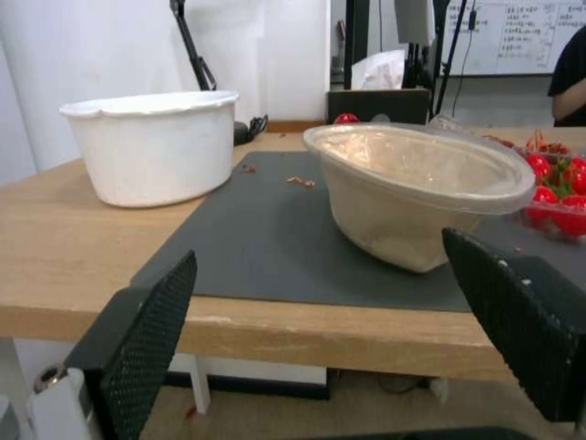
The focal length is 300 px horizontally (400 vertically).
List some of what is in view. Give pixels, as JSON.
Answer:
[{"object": "beige bowl", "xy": [415, 184]}]

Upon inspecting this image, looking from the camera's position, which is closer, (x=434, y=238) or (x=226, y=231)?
(x=434, y=238)

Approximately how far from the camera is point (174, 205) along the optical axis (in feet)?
1.27

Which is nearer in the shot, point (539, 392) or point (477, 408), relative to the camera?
point (539, 392)

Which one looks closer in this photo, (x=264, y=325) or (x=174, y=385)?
(x=264, y=325)

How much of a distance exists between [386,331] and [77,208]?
0.41 meters

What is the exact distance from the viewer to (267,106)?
2.540 ft

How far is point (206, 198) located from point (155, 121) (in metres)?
0.10

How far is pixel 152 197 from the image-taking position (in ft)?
1.22

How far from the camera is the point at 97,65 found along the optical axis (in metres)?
0.82

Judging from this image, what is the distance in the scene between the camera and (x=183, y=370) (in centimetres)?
119.9

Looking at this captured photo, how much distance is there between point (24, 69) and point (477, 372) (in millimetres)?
1186

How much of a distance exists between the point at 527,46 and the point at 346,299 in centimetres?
288.0

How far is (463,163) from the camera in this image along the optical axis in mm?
262

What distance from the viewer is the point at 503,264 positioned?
0.08 meters

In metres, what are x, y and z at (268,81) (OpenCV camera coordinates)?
(-0.062, -0.269, 0.756)

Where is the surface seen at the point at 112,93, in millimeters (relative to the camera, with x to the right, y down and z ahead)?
(-515, -275, 838)

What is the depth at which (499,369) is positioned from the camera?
0.18 meters
